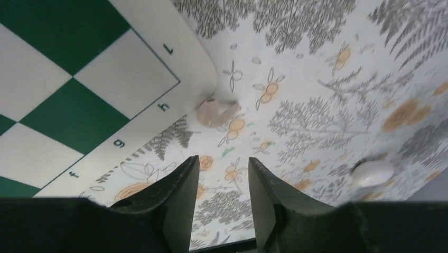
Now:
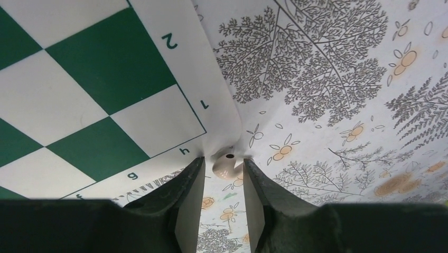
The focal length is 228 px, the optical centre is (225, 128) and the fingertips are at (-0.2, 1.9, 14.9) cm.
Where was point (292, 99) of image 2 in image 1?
[261, 26]
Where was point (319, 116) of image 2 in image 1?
[297, 43]
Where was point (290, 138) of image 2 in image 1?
[272, 74]
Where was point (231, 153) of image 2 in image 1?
[212, 99]
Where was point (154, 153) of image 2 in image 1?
[132, 113]
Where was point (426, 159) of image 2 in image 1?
[430, 80]
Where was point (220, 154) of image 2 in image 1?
[201, 104]
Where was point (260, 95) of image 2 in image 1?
[225, 26]
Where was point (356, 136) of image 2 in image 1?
[345, 62]
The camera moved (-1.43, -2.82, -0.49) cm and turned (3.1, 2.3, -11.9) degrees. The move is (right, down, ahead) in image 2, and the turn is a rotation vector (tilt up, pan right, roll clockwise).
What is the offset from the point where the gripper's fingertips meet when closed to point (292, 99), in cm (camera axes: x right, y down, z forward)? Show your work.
In image 1: (261, 26)
Lens distortion: small
Corrected for the turn = (261, 26) rotated by (-3.1, -2.3, 11.9) degrees = (269, 49)
Parallax in y = 49 - 99 = -50 px
Pixels from centre = 49 - 128 = -79 px
Depth = (focal length * move down - pixels from centre * move ahead) / parallax = (228 * (-2.82) - (-79) * (-0.49)) / (-50) = (-642.96 - 38.71) / (-50) = -681.67 / (-50) = 13.6 cm
Right of the camera = (x - centre x) * depth / focal length = (292 - 225) * 13.6 / 228 = 4.0 cm
Down from the camera = (y - centre y) * depth / focal length = (99 - 128) * 13.6 / 228 = -1.7 cm
From the fingertips = (right, down, depth) - fingertips = (4.0, -1.7, 13.6) - (-0.2, 1.9, 14.9) = (4.2, -3.6, -1.3) cm
Would closing now pinch that exact spot? no
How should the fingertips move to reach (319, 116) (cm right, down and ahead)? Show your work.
In image 1: (297, 43)
Lens distortion: small
Corrected for the turn = (297, 43) rotated by (-3.1, -2.3, 11.9) degrees = (300, 73)
Parallax in y = 73 - 116 = -43 px
Pixels from centre = 73 - 128 = -55 px
Depth = (focal length * move down - pixels from centre * move ahead) / parallax = (228 * (-2.82) - (-55) * (-0.49)) / (-43) = (-642.96 - 26.95) / (-43) = -669.91 / (-43) = 15.6 cm
Right of the camera = (x - centre x) * depth / focal length = (319 - 225) * 15.6 / 228 = 6.4 cm
Down from the camera = (y - centre y) * depth / focal length = (116 - 128) * 15.6 / 228 = -0.8 cm
From the fingertips = (right, down, depth) - fingertips = (6.4, -0.8, 15.6) - (-0.2, 1.9, 14.9) = (6.6, -2.7, 0.7) cm
Would closing now pinch that exact spot? no
